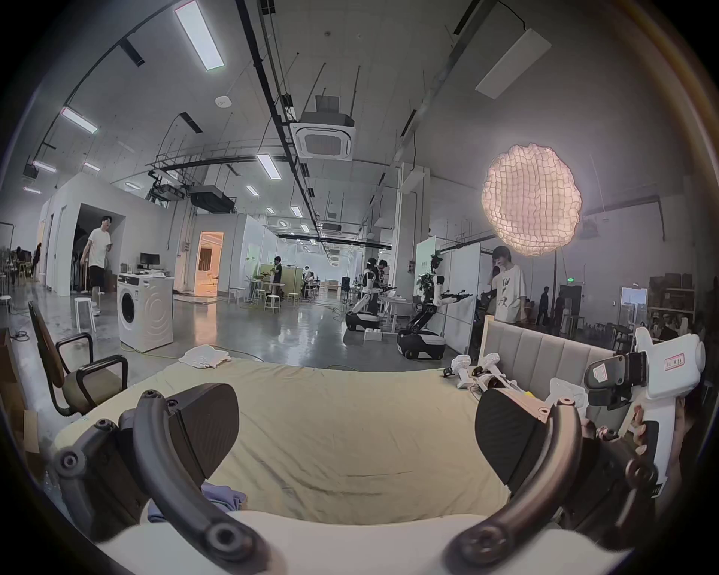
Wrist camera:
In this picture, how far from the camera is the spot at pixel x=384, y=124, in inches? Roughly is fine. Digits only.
171
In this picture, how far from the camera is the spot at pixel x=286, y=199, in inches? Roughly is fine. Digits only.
279
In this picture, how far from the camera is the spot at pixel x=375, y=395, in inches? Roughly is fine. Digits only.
37
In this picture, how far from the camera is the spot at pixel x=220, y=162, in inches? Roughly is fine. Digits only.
150
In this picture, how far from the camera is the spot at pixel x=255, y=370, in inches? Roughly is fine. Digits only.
40
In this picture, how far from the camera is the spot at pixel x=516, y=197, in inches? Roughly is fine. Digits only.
46
